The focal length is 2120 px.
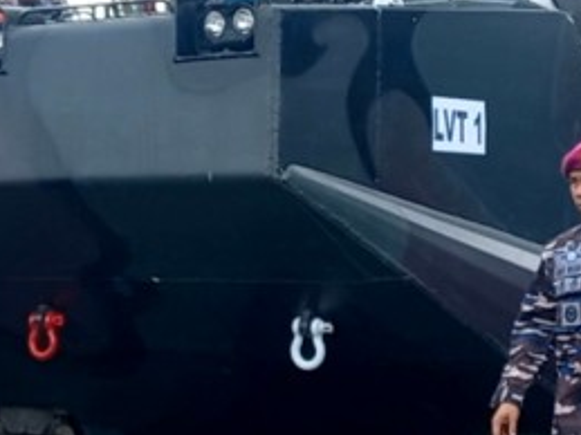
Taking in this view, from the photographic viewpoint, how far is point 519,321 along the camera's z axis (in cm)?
605

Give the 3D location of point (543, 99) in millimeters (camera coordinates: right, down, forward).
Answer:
(837, -390, 7064)

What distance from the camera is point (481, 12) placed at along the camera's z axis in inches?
272

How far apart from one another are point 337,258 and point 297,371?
66 cm

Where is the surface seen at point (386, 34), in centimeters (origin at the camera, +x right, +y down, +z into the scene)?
(30, -57, 667)

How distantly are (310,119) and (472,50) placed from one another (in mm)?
675

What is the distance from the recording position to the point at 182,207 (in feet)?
22.1

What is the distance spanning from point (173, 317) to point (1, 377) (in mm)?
1003

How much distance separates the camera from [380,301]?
6695 mm

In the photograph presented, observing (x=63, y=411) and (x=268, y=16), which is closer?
(x=268, y=16)

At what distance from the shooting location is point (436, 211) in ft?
22.1

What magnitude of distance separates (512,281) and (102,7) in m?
1.66

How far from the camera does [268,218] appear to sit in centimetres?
658

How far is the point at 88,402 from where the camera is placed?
778 centimetres

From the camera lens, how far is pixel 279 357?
7084 mm

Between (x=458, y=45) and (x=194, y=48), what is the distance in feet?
2.82

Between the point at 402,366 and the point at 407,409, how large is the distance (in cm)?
24

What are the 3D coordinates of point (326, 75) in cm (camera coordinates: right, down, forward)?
(11, -44, 657)

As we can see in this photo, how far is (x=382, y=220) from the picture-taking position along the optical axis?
6.53m

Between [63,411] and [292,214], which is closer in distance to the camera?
[292,214]
